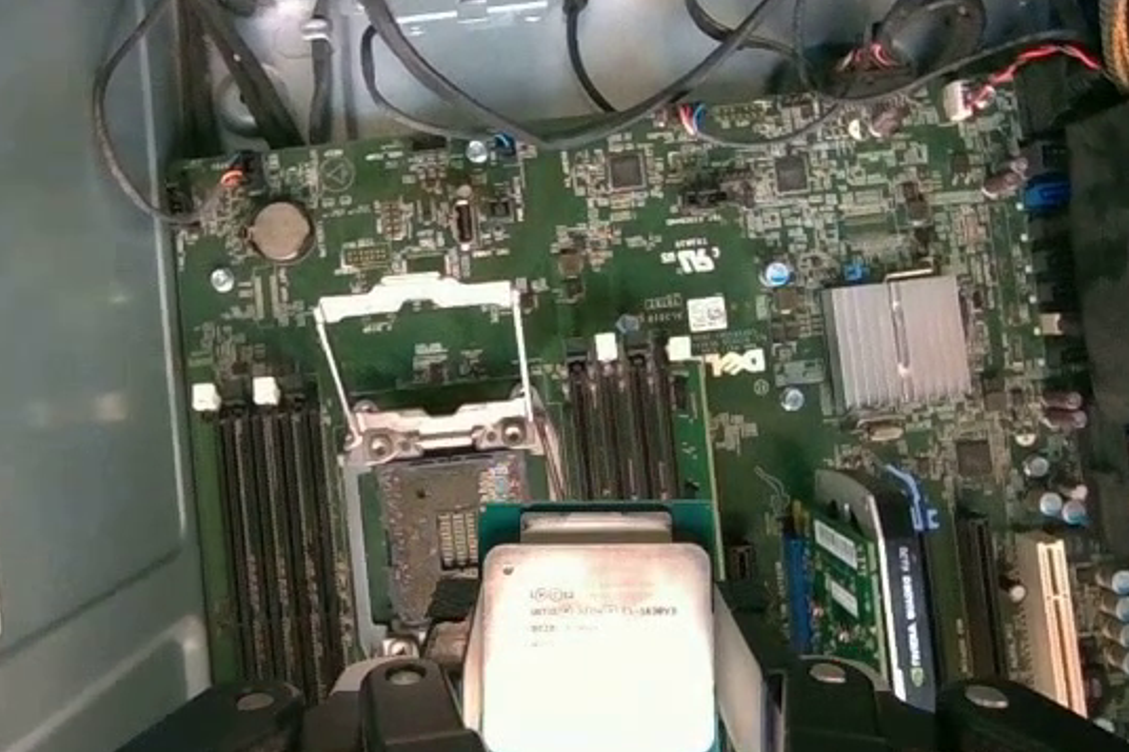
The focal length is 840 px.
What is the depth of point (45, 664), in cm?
20.5
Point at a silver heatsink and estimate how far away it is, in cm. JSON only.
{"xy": [898, 333], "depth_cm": 28.5}
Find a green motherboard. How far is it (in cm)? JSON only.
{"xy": [691, 276], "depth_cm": 29.5}
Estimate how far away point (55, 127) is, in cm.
23.6
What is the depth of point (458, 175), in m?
0.297
